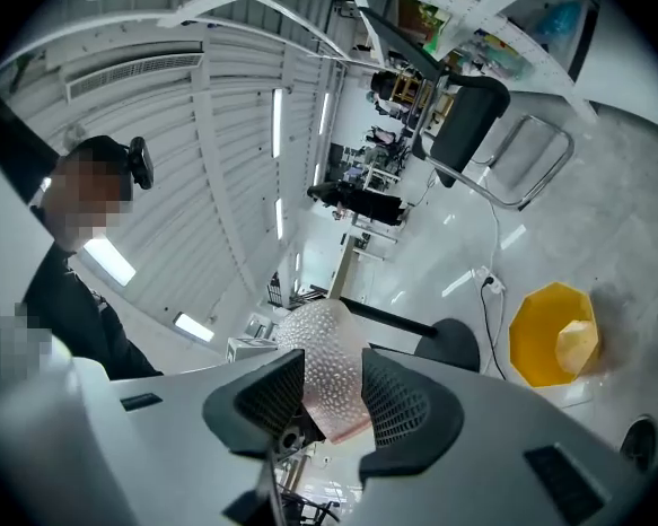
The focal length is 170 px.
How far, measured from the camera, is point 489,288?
2.036ft

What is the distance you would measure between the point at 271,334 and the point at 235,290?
4.789 ft

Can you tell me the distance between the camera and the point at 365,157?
369.6cm

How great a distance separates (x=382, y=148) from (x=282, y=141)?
2.321 metres

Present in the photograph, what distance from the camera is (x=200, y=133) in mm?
1554

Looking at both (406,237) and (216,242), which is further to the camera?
(216,242)

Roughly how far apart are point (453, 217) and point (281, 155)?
4.042m

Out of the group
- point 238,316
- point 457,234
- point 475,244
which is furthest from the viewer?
point 238,316

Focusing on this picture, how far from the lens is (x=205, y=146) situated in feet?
5.582

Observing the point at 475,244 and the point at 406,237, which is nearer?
the point at 475,244

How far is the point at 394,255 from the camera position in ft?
8.007

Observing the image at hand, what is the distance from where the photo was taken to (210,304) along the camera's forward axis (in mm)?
3104

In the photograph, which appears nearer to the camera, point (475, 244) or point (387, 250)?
point (475, 244)

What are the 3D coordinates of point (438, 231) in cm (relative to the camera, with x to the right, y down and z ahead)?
(96.2, -27.7, 133.2)

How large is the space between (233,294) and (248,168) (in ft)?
9.585

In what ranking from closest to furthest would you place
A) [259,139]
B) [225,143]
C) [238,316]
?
1. [225,143]
2. [259,139]
3. [238,316]

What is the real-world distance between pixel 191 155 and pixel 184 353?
336.6 centimetres

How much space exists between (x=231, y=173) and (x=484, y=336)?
3.598 metres

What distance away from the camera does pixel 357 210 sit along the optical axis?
2346mm

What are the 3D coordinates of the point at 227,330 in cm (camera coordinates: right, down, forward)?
(-272.9, 179.2, 401.4)

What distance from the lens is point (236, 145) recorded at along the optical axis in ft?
7.543

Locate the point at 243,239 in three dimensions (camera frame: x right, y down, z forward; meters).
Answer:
(-1.948, -0.528, 3.632)

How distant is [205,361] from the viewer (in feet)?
10.532
